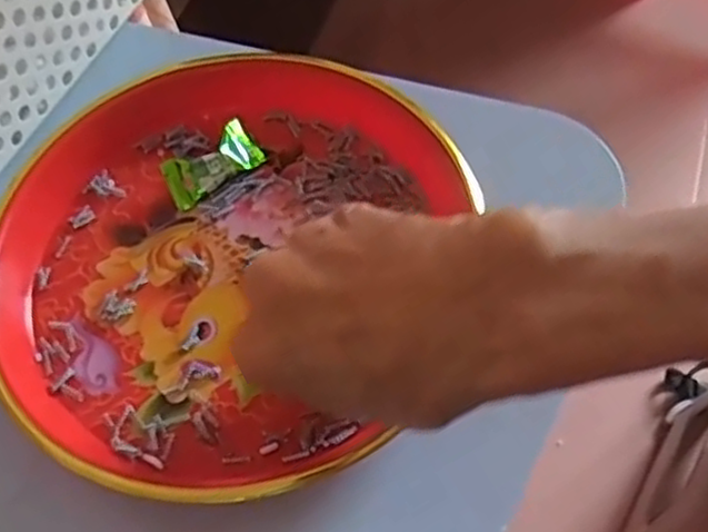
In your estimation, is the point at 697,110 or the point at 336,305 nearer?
the point at 336,305

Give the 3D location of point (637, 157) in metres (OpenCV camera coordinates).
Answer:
(0.623, -0.238, 1.741)

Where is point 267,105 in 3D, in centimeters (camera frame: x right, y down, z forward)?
(-4.6, -8.5, 41.1)

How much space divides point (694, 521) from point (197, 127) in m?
0.642

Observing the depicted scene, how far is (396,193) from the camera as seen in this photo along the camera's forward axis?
1.238 feet

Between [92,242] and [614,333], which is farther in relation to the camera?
[92,242]

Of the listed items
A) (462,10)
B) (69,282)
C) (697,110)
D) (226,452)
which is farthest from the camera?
(462,10)

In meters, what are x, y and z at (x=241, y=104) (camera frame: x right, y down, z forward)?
(-0.060, -0.086, 0.413)

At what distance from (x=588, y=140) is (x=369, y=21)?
1.542 metres

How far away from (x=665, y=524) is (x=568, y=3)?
1.230m

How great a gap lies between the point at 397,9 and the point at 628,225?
5.648ft

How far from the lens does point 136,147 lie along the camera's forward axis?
405 millimetres

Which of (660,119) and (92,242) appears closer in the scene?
(92,242)

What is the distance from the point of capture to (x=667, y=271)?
0.205 metres

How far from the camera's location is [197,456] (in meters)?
0.319

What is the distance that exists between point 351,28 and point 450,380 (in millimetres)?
1745

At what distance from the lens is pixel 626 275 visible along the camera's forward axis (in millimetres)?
206

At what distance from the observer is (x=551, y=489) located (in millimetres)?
1001

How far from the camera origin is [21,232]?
0.379 metres

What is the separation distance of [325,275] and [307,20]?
1.719 meters

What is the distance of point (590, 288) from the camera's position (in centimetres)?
20.6

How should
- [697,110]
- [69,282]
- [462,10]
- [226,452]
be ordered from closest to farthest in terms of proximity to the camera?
[226,452] < [69,282] < [697,110] < [462,10]

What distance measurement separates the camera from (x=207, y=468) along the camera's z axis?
12.42 inches
